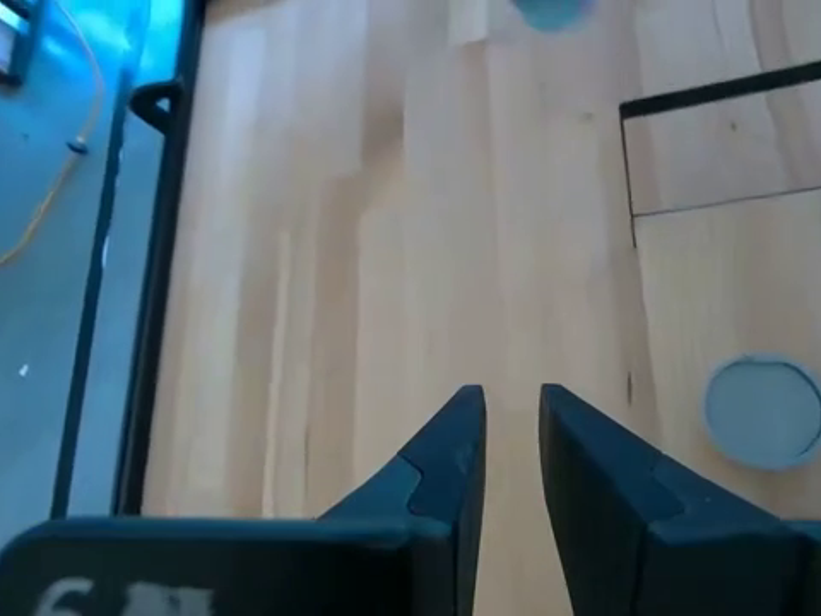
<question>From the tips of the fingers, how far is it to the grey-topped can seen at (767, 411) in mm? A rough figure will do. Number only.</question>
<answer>262</answer>
